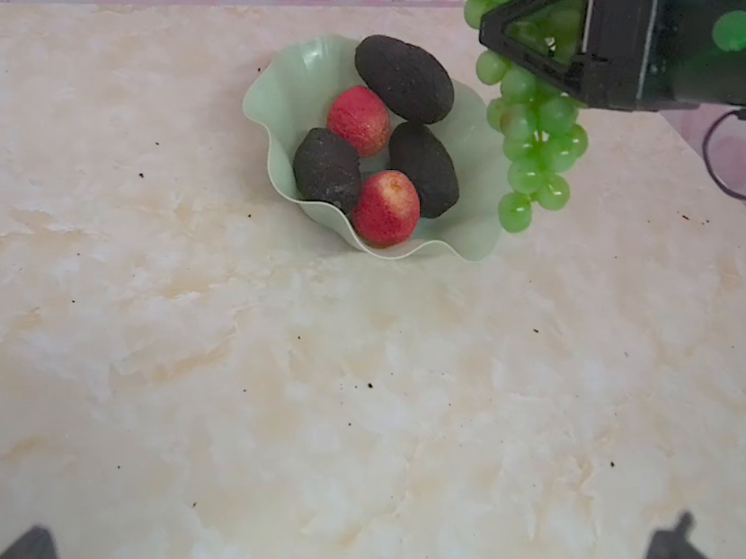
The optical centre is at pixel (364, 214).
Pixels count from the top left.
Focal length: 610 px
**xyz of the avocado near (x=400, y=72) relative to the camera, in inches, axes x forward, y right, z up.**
(19.8, 1.7, 4.5)

